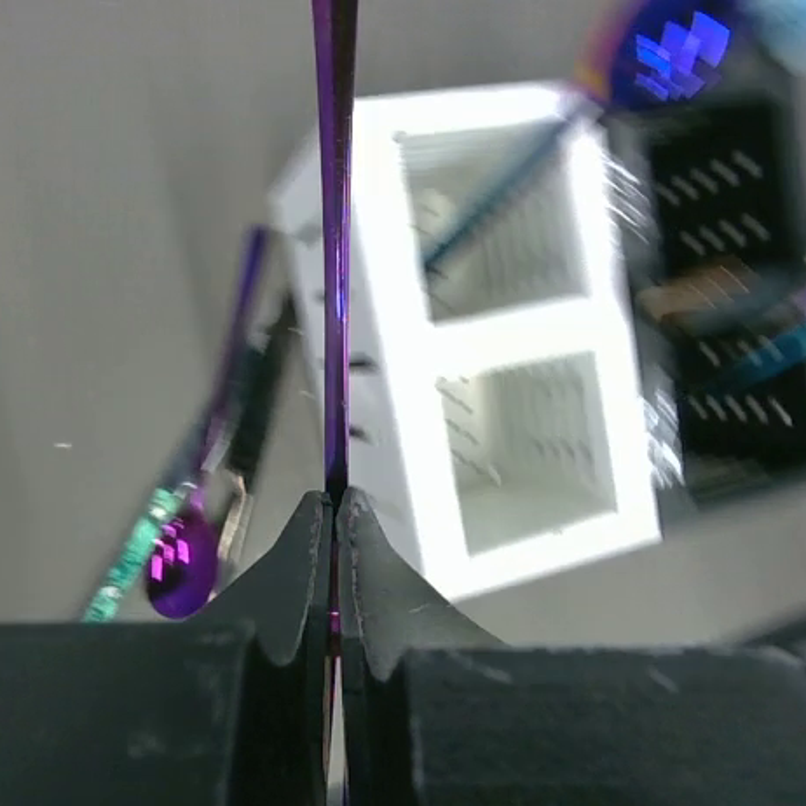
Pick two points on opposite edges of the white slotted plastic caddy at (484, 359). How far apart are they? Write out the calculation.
Real size ≈ 19.1 cm
Endpoints: (448, 91), (515, 582)
Size in pixels = √((515 − 448)² + (582 − 91)²) = 496 px
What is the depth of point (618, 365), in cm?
27.9
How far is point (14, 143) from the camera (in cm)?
33.5
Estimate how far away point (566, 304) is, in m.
0.271
